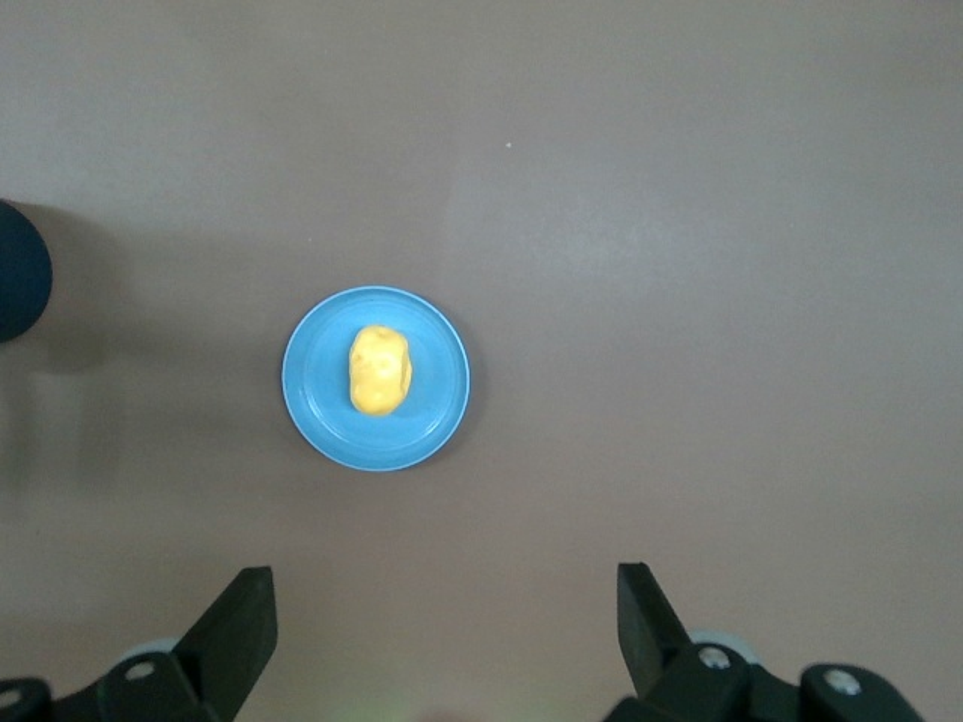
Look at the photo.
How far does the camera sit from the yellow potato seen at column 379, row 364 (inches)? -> 23.0 in
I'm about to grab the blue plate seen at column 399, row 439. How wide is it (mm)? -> 196 mm
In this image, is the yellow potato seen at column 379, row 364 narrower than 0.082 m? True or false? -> true
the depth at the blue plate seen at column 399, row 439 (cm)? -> 63.7 cm
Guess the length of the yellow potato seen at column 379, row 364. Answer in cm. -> 9.2 cm
